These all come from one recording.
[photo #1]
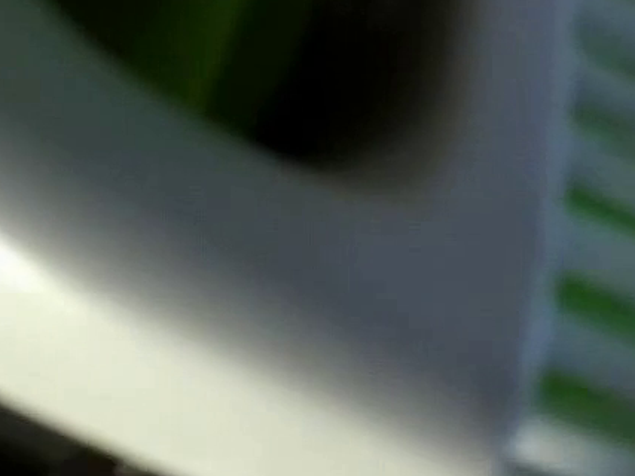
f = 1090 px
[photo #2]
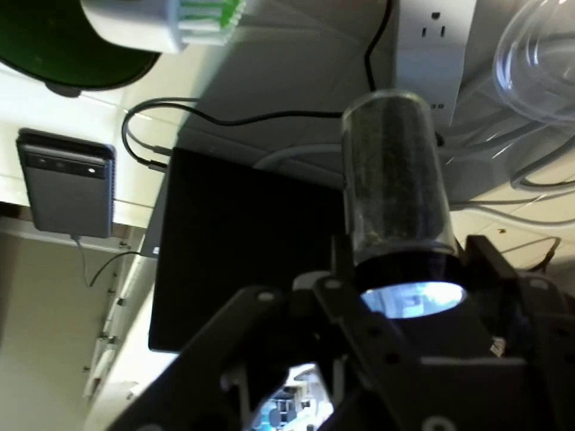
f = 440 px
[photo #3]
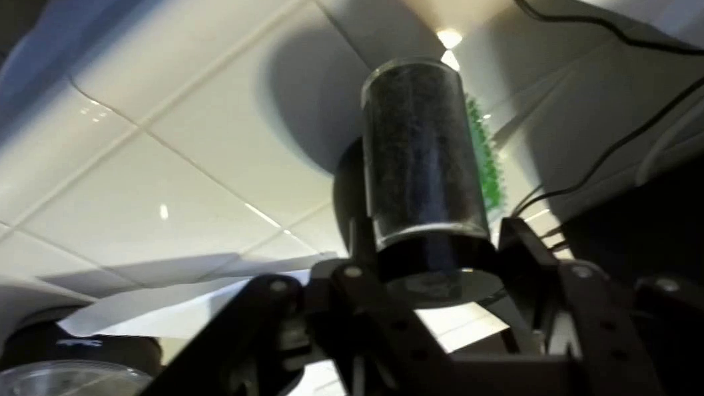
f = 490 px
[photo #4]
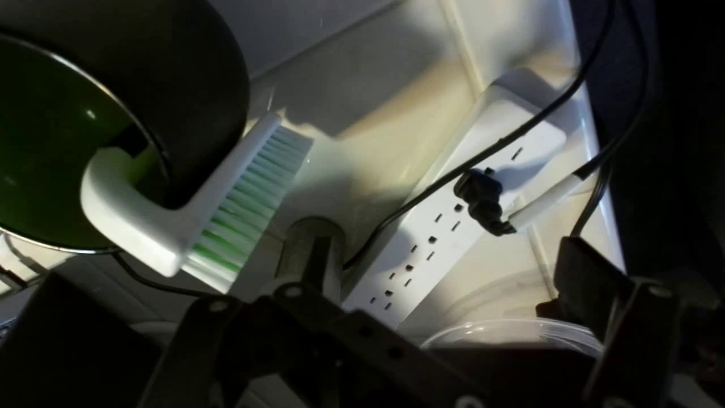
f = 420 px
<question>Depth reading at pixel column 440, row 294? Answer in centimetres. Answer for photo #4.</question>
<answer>33.5 centimetres</answer>
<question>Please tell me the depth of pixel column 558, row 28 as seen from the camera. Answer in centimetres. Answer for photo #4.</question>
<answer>20.9 centimetres</answer>
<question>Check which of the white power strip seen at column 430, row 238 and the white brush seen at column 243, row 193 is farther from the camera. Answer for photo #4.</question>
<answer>the white power strip</answer>
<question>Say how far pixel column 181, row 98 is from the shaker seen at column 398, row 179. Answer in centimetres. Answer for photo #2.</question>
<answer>26.4 centimetres</answer>
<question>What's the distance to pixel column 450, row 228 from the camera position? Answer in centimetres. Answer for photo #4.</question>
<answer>25.7 centimetres</answer>
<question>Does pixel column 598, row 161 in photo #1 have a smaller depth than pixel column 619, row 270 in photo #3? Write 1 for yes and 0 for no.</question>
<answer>1</answer>
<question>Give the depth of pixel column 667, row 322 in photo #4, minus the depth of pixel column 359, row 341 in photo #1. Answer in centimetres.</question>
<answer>4.5 centimetres</answer>
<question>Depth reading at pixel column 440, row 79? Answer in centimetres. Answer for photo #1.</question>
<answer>5.9 centimetres</answer>
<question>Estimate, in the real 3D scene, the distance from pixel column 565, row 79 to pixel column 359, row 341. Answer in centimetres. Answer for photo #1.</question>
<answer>2.2 centimetres</answer>
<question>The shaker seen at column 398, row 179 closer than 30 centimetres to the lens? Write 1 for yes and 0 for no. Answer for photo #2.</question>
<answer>1</answer>
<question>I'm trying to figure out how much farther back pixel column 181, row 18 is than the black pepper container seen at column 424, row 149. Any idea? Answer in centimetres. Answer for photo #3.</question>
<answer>11.3 centimetres</answer>
